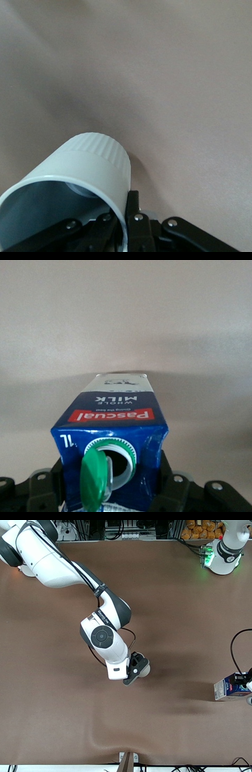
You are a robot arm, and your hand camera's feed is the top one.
Checking: how far is the surface at column 111, row 96 from my camera right now? (Unit: cm) 23.9 cm.
Depth to the cup near column 85, row 165, please. (Unit: cm) 13.0 cm.
I need the actual distance from the surface at column 196, row 216 to the cup near column 85, row 165, not the on-screen one. (Unit: cm) 15.3 cm.
Depth check: which is nearer the camera, the surface at column 47, row 207 or the surface at column 196, row 216? The surface at column 47, row 207.
